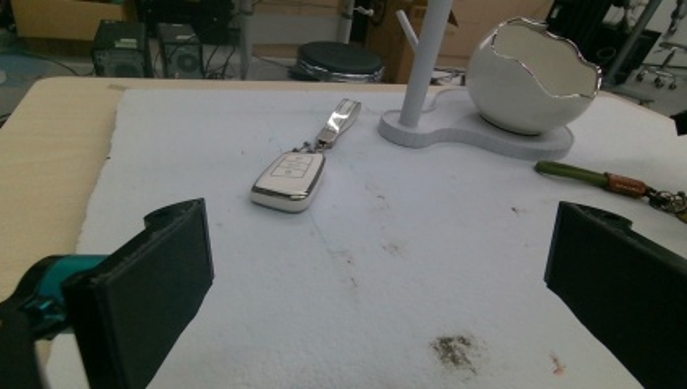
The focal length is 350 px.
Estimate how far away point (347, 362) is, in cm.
16.7
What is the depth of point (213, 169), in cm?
27.2
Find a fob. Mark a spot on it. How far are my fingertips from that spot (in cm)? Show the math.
Where the fingertips would meet: at (373, 217), depth: about 11.4 cm
Fob: at (284, 188), depth: about 24.0 cm
Ahead = object depth - fingertip depth = 24.0 - 11.4 = 12.6 cm
Right of the fingertips: about -5.0 cm
Down from the fingertips: about -1.1 cm
Total distance = sqrt(ahead^2 + right^2 + down^2) = sqrt(12.6^2 + (-5.0)^2 + (-1.1)^2) = 13.6 cm
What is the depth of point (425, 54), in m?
0.32
